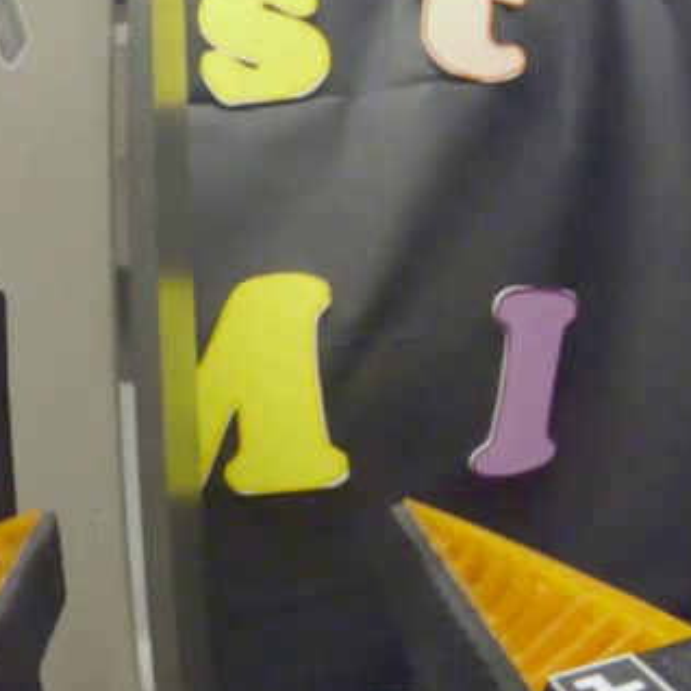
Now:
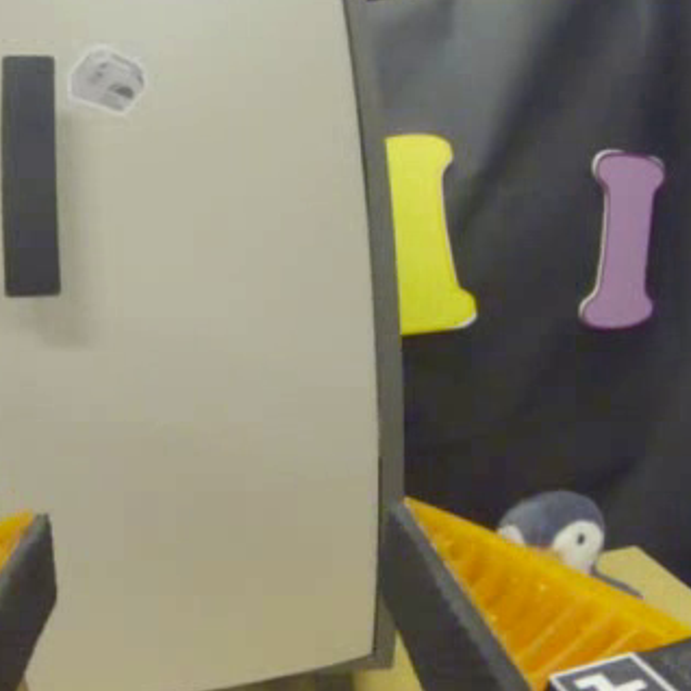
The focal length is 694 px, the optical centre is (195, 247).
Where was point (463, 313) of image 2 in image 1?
[334, 472]
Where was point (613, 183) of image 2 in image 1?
[518, 323]
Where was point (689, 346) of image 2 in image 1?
[590, 491]
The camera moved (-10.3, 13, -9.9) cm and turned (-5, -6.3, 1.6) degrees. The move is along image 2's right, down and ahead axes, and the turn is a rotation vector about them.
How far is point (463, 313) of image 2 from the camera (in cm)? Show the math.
Match in image 1: (334, 472)
Lens distortion: too large to triangulate
Estimated depth ≈ 88.8 cm
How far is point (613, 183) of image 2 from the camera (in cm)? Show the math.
Match in image 1: (518, 323)
Lens distortion: too large to triangulate
Estimated depth ≈ 85.6 cm
